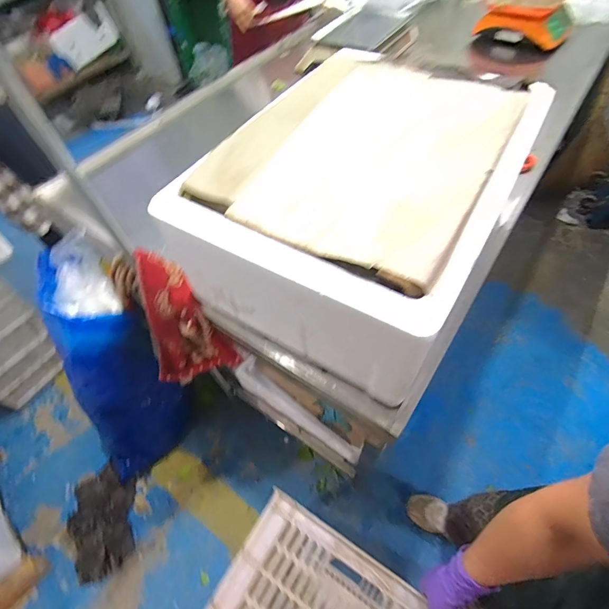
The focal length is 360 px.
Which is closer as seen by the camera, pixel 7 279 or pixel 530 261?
pixel 7 279

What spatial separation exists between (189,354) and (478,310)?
1.29 meters

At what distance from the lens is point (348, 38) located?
157.7 cm

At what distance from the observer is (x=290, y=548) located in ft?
2.13

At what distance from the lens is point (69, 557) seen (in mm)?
1161

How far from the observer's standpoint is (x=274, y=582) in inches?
24.53

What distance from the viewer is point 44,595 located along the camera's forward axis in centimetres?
109.0

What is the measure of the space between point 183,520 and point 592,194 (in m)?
2.38

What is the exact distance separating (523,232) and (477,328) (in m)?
0.59

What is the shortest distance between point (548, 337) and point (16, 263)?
2021 millimetres

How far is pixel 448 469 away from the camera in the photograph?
1240 mm

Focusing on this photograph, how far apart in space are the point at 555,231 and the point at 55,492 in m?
2.50

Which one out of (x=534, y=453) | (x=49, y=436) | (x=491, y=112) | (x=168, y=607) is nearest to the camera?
(x=491, y=112)

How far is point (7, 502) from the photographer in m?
1.28

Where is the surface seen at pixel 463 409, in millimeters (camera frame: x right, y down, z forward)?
(606, 401, 1361)

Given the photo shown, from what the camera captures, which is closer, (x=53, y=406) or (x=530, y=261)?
(x=53, y=406)

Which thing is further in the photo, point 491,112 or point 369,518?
point 369,518

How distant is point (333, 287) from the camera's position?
426mm

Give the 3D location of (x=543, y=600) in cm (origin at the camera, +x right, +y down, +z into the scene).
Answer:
(34.3, 42.6, 51.5)

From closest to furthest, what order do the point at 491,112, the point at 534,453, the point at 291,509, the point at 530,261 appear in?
the point at 491,112 < the point at 291,509 < the point at 534,453 < the point at 530,261

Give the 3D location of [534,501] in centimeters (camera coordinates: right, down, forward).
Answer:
(23.0, 19.7, 35.7)

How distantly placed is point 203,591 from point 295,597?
68.1 cm

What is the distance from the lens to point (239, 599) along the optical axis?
24.00 inches
